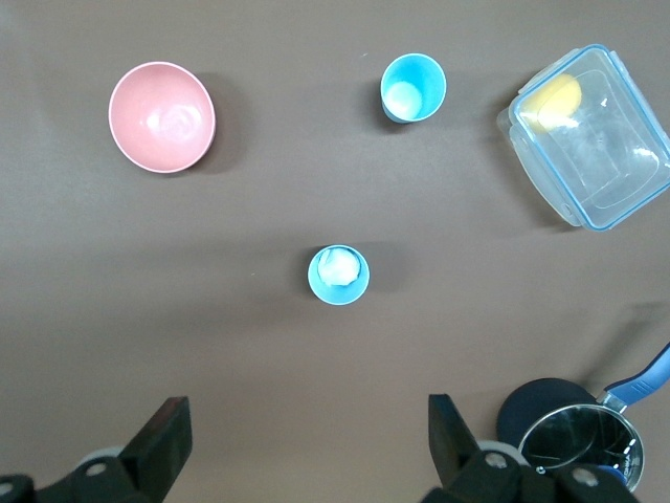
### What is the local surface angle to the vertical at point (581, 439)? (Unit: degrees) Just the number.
84

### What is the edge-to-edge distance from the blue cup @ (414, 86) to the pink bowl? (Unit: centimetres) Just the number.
21.5

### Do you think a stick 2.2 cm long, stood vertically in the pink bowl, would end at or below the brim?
yes

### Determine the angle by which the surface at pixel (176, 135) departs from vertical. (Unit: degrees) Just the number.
88

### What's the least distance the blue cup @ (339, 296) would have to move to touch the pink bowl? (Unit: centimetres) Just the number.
20.0

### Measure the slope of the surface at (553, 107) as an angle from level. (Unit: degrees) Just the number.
9

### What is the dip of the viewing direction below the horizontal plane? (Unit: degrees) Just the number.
81

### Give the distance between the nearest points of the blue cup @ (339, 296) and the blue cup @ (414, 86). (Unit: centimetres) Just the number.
16.8

